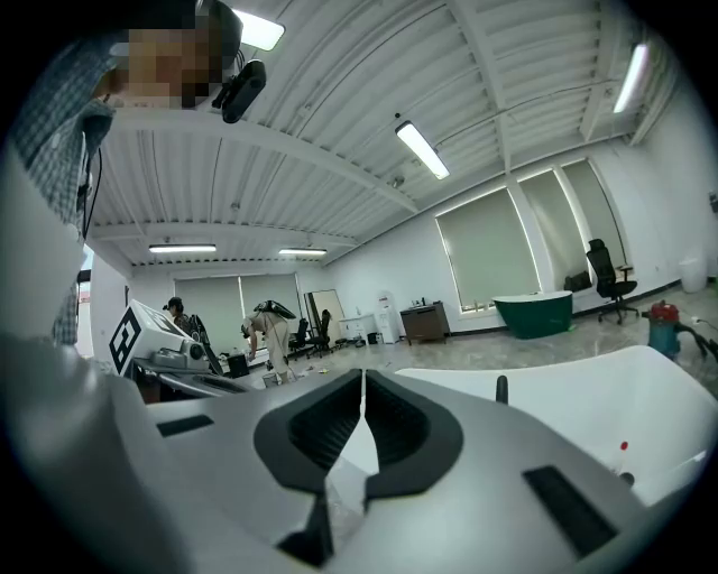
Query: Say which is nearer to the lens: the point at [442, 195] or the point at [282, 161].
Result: The point at [282, 161]
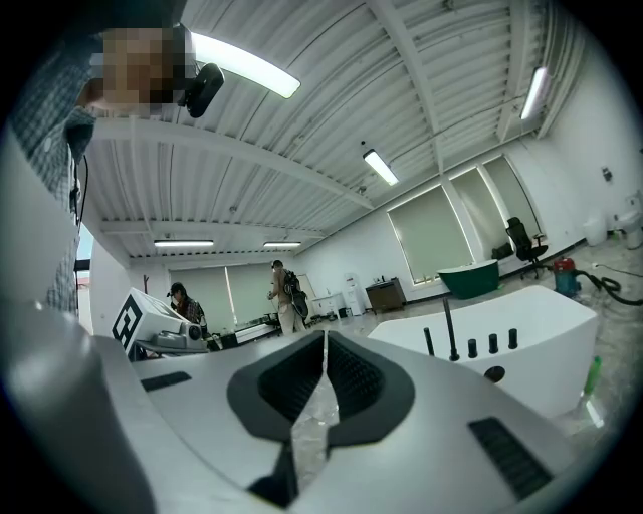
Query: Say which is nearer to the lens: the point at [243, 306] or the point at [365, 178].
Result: The point at [365, 178]
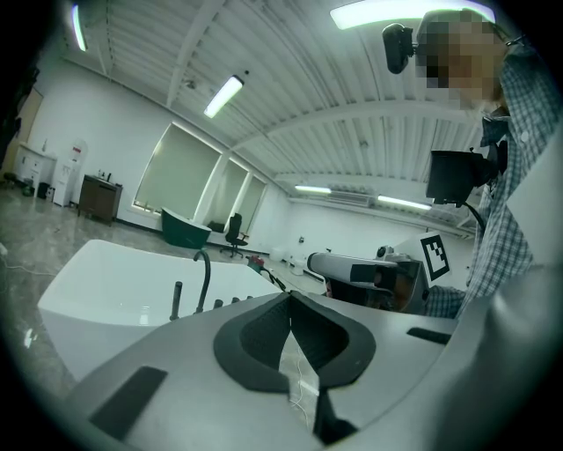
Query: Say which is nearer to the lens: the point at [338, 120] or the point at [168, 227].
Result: The point at [338, 120]
